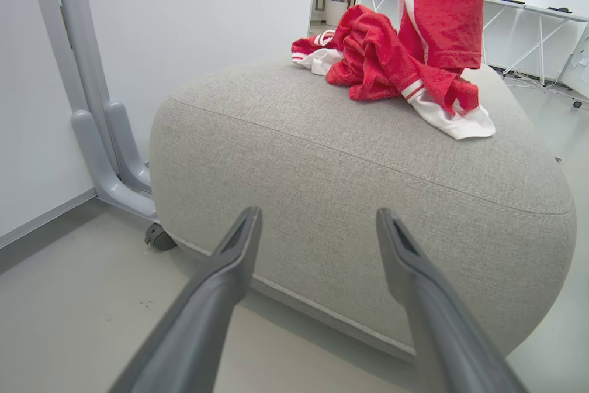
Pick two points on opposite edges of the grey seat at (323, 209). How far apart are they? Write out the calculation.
Physical size ≈ 50.8 cm
Edge pixels: (156, 206), (574, 215)
Size in the image = √((574 − 156)² + (215 − 206)²) = 418 px
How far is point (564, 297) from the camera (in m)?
0.589
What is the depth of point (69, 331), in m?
0.413
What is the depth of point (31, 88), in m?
0.419
